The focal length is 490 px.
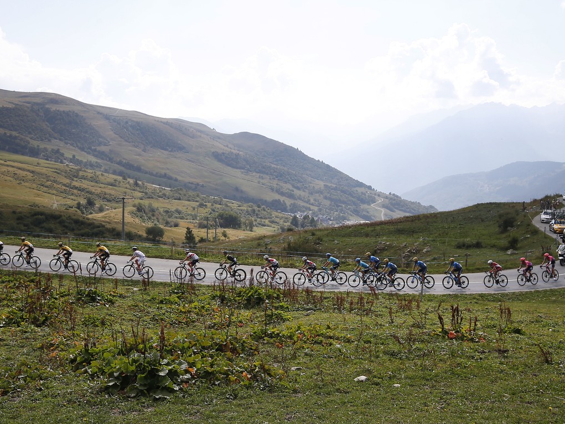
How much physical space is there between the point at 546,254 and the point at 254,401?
27.2 metres

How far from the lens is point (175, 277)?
81.1 feet

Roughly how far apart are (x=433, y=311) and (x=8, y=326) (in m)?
14.1

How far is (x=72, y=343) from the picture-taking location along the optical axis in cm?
1166

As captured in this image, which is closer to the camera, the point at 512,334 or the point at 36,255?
the point at 512,334

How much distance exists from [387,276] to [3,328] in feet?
64.1

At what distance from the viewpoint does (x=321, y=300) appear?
776 inches

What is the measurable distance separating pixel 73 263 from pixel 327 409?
852 inches

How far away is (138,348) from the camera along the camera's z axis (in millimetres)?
9995

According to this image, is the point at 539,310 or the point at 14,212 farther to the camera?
the point at 14,212

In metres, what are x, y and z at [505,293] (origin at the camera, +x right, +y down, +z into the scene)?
(11.74, 4.35, 27.10)

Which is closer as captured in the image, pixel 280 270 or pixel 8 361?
pixel 8 361

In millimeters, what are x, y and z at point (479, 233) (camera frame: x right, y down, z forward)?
(19781, 2258, 51612)

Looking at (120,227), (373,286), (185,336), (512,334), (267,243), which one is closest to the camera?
(185,336)

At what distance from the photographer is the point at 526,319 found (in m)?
16.7

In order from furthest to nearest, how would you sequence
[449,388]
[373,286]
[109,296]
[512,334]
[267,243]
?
[267,243] > [373,286] > [109,296] > [512,334] > [449,388]

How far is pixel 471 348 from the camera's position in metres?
12.1

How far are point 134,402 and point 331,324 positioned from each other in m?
7.45

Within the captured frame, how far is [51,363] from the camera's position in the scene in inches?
400

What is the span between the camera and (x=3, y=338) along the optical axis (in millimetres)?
12055

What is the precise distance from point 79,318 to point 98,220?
59.9 meters

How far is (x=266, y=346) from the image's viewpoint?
12.2 m

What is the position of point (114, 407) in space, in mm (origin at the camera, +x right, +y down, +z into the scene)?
(-2980, 3470, 8434)
